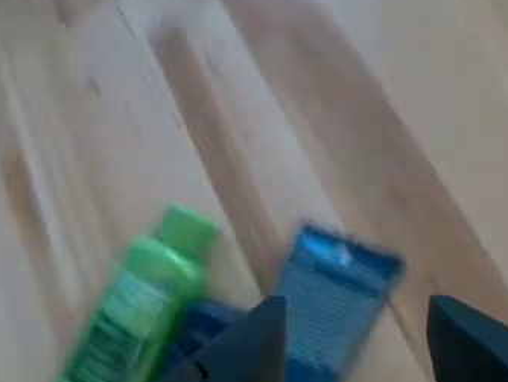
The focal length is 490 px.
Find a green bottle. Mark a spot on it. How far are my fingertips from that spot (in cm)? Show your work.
Where the fingertips would meet: pixel (366, 310), depth ≈ 10.9 cm
Green bottle: pixel (158, 282), depth ≈ 19.3 cm
Forward = object depth - fingertip depth = 19.3 - 10.9 = 8.4 cm
Right of the fingertips ≈ -7.4 cm
Down from the fingertips ≈ 0.3 cm
Total distance = √(forward² + right² + down²) = √(8.4² + (-7.4)² + 0.3²) = 11.2 cm
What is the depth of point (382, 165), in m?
0.207
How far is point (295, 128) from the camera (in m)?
0.222
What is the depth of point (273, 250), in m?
0.210
